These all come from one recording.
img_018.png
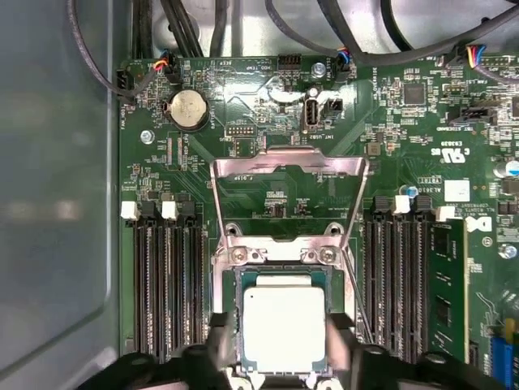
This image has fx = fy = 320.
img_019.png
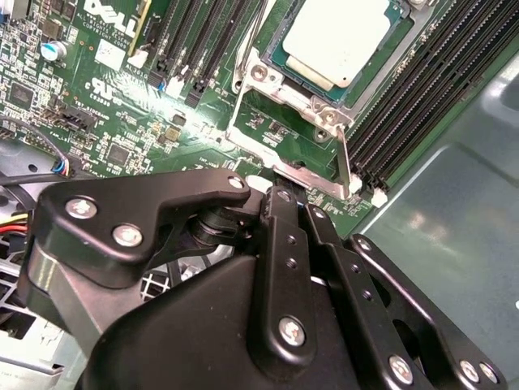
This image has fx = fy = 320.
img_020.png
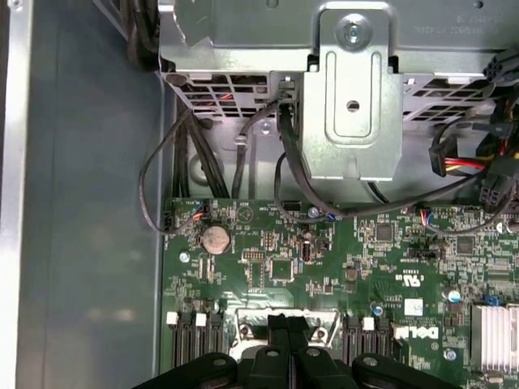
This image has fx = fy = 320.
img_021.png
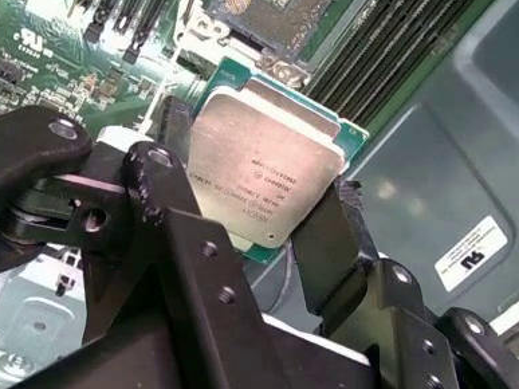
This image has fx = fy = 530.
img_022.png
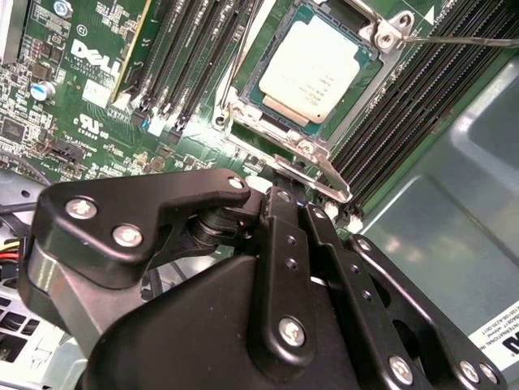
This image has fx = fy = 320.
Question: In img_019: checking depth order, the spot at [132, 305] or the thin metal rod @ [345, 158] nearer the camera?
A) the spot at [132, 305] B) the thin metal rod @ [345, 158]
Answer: A

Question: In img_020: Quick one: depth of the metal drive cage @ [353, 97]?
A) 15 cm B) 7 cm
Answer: A

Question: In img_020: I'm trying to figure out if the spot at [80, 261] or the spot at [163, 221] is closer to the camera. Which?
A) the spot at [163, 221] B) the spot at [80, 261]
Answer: B

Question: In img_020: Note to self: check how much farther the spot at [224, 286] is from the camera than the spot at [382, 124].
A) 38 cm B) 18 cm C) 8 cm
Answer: C

